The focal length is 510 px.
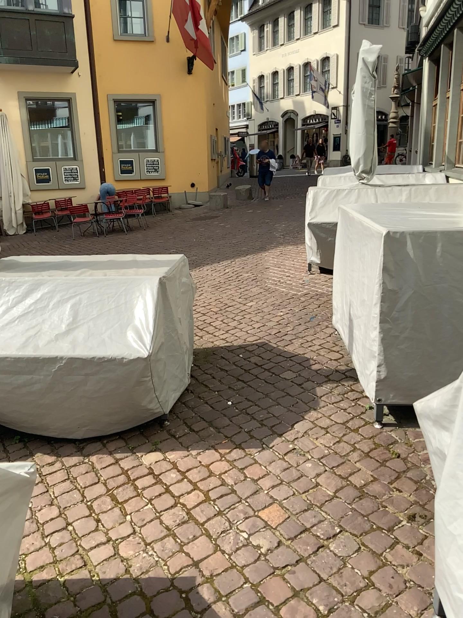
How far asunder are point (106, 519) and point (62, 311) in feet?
3.59

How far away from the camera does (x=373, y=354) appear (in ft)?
8.53

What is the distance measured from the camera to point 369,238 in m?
2.56

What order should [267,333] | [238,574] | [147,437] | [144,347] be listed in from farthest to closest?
[267,333]
[147,437]
[144,347]
[238,574]

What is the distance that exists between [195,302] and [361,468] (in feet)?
9.40

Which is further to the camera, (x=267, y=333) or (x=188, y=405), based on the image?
(x=267, y=333)

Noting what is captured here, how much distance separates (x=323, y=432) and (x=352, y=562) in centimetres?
87

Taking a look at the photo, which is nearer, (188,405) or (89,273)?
(89,273)

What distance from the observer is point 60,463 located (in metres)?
2.64

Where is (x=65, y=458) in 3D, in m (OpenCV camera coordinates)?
(-0.86, 0.81, 2.67)

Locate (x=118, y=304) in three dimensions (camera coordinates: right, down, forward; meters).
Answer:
(-0.60, 0.01, 2.73)

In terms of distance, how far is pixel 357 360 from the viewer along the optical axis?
9.78 ft

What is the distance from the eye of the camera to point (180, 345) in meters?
3.12

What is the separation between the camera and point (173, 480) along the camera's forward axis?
2393 mm

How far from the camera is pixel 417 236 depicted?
2422 mm

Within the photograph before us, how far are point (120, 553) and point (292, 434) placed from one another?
1040 mm

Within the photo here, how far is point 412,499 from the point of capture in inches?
83.0

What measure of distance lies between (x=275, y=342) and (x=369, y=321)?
1283mm

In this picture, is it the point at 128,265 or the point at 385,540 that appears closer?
the point at 385,540

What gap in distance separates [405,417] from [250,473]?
35.2 inches

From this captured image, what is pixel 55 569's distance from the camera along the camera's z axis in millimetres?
1945

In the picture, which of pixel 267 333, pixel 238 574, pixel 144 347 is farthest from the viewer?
pixel 267 333

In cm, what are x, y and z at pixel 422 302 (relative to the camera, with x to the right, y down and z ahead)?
(94, 0, 252)
